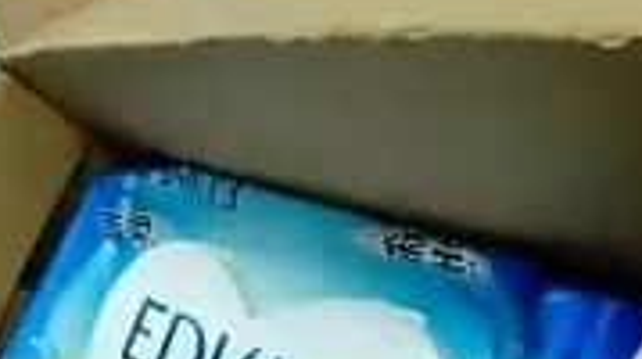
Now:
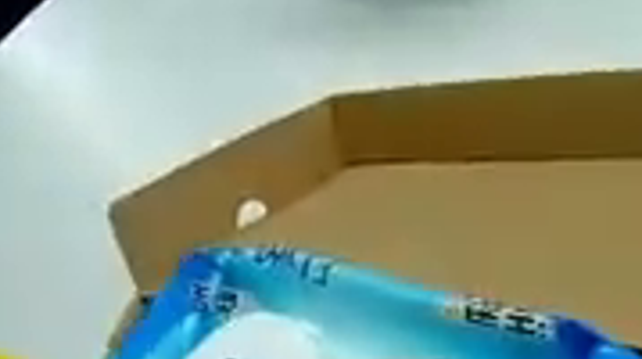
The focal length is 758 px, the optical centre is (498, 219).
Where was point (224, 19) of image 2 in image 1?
out of view
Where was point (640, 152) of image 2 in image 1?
out of view
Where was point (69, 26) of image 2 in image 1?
out of view
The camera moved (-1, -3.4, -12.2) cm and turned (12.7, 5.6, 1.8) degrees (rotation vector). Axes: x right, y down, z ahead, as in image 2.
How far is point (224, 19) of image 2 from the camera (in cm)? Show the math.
In image 1: out of view, so can't triangulate
Depth by eye ≈ 71.1 cm
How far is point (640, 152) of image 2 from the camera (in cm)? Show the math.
In image 1: out of view, so can't triangulate
Depth by eye ≈ 32.4 cm
